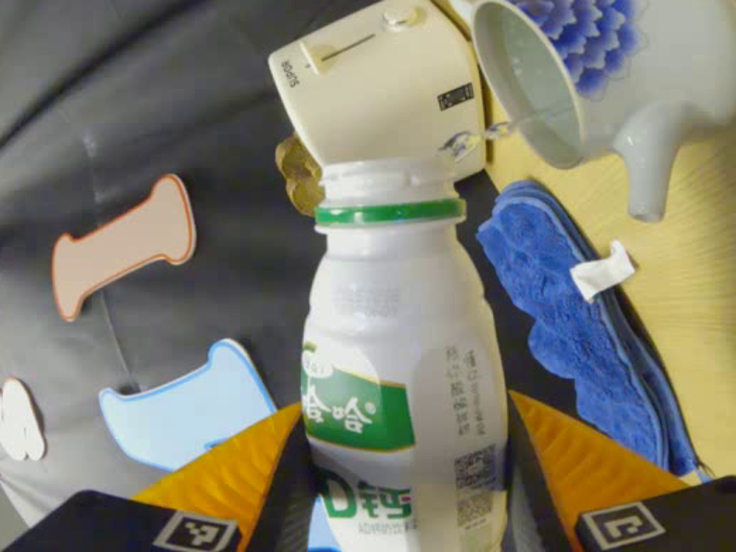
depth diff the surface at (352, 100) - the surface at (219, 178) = -296 millimeters
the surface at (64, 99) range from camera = 554 millimeters
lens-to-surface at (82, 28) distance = 498 millimeters
